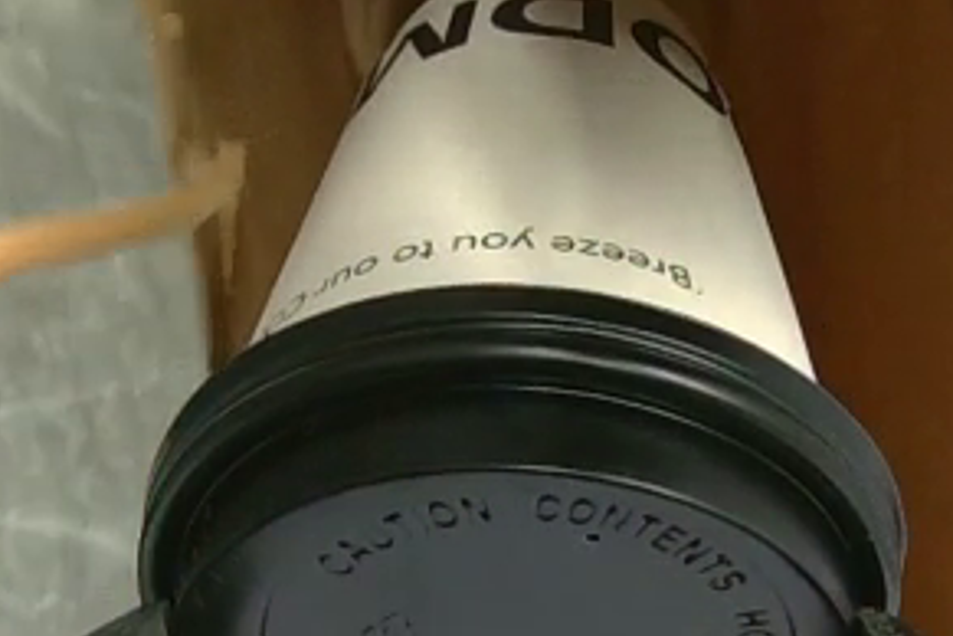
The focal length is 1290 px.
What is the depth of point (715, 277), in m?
0.149
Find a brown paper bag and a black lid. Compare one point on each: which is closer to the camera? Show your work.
Brown paper bag: at (938, 296), depth ≈ 22.2 cm
Black lid: at (515, 565), depth ≈ 13.0 cm
Compare the depths: 13.0 < 22.2
Closer: black lid
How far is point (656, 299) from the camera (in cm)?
13.8
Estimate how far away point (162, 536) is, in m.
0.138
